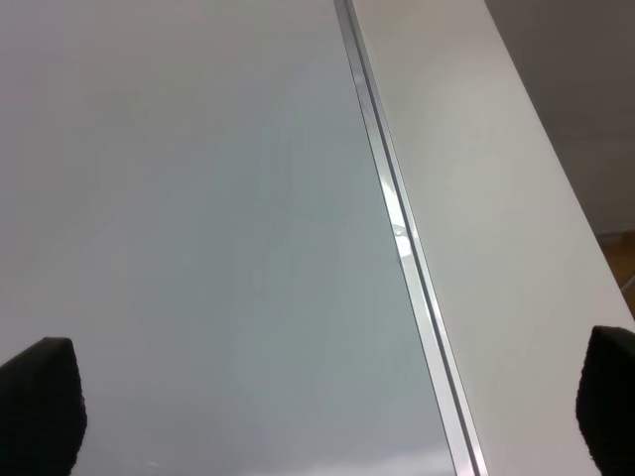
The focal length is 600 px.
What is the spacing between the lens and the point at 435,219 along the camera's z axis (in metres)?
0.464

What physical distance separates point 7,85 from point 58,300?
0.238m

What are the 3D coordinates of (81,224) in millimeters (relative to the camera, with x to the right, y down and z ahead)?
(-177, -11, 452)

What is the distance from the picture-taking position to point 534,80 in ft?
2.783

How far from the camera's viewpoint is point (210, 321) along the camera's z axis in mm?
408

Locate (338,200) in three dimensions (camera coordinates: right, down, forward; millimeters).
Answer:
(15, -30, 471)

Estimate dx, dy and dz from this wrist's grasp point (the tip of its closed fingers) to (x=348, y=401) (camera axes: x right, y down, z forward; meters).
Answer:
(0.016, 0.072, 0.258)

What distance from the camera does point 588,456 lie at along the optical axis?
0.362 metres

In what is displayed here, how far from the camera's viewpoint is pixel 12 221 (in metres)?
0.452

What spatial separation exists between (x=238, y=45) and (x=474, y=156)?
24.9 cm

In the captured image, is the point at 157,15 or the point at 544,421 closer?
the point at 544,421

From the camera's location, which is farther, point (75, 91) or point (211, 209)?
point (75, 91)

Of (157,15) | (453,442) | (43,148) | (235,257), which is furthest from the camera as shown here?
(157,15)

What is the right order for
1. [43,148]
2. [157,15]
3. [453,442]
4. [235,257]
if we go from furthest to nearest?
[157,15] → [43,148] → [235,257] → [453,442]

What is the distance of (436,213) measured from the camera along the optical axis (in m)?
0.468

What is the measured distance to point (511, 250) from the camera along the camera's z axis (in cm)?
44.8

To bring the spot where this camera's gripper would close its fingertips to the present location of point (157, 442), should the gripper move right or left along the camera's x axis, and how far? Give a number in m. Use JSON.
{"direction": "left", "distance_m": 0.099}

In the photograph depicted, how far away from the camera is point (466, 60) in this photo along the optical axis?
0.577 m

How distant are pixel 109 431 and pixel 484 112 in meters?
0.392

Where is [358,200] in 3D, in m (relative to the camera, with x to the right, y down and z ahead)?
(0.030, -0.030, 0.472)

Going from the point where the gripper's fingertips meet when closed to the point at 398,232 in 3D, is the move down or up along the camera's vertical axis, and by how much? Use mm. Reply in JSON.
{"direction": "up", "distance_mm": 35}

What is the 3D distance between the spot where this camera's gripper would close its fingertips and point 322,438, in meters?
0.261

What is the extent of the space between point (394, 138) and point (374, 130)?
0.018 m

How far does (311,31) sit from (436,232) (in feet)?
0.862

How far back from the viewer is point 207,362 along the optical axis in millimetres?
391

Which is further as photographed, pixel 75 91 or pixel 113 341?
pixel 75 91

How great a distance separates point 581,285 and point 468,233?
86 millimetres
